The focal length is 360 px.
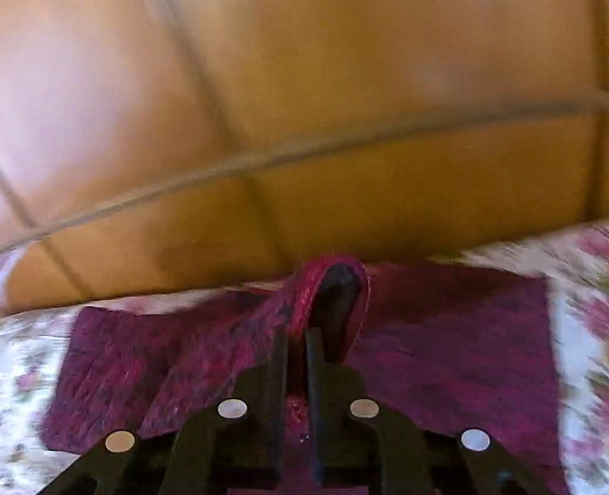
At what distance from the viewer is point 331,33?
24.7 cm

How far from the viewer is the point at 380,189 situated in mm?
336

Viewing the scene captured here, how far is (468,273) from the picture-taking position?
0.869ft

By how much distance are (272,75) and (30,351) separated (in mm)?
504

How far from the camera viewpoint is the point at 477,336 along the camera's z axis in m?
0.225

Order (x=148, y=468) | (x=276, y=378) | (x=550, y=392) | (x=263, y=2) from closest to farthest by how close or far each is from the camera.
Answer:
1. (x=148, y=468)
2. (x=276, y=378)
3. (x=550, y=392)
4. (x=263, y=2)

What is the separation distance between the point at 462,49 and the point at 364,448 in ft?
0.939

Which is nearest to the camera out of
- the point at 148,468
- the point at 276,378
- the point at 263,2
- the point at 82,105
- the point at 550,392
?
the point at 148,468

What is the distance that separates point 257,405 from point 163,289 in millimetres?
440

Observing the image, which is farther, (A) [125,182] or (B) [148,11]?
(A) [125,182]

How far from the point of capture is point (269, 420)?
0.256 ft

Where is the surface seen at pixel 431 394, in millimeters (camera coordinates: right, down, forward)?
(83, 95, 209)

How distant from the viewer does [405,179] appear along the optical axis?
1.065 feet

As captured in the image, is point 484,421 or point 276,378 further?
point 484,421

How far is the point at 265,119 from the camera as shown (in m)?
0.305

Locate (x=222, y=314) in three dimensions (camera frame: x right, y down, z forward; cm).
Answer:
(-8.3, 6.8, 35.4)

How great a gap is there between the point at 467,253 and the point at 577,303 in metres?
0.131

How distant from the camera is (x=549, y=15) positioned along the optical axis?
0.195 metres

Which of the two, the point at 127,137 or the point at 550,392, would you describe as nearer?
the point at 550,392

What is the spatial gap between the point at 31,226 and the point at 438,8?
59.3 cm

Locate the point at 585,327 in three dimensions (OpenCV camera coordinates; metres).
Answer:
(0.231, 0.065, 0.222)

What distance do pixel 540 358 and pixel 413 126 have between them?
21.4 centimetres

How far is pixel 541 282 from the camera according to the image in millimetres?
235
